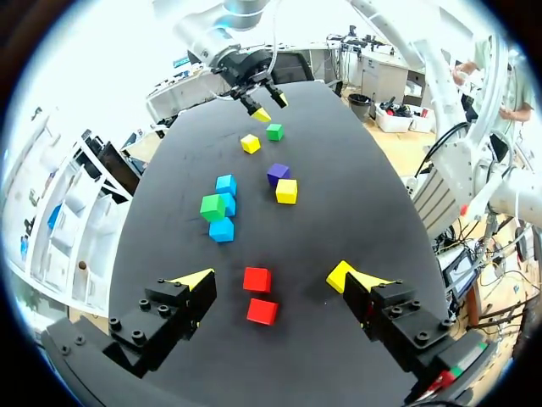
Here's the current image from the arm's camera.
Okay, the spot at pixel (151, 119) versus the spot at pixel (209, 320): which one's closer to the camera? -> spot at pixel (209, 320)
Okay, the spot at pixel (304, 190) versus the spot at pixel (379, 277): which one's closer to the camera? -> spot at pixel (379, 277)
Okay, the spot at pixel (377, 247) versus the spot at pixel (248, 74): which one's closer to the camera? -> spot at pixel (377, 247)
